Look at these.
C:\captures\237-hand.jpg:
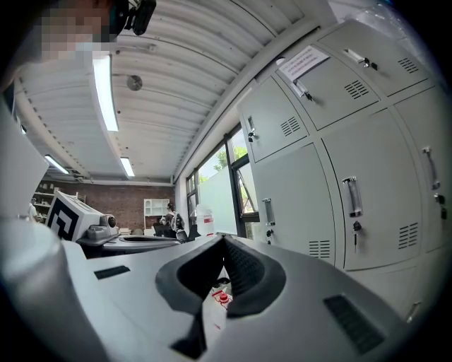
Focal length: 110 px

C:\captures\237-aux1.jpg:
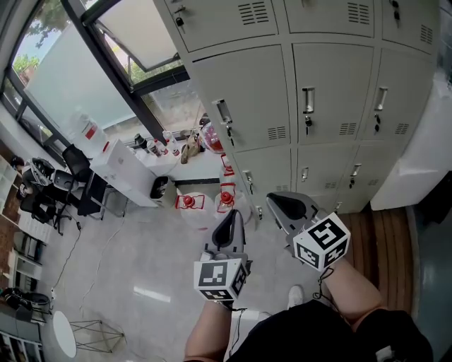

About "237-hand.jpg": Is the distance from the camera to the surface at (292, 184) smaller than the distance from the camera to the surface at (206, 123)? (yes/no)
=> Yes.
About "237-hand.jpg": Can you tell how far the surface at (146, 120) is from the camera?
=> 1.53 m.
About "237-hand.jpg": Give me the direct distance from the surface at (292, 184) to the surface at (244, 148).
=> 1.43 m.
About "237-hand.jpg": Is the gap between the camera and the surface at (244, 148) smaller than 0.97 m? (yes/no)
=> No.
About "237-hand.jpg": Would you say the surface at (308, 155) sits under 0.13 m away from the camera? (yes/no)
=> No.
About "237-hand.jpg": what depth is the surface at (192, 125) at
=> 1.95 m.
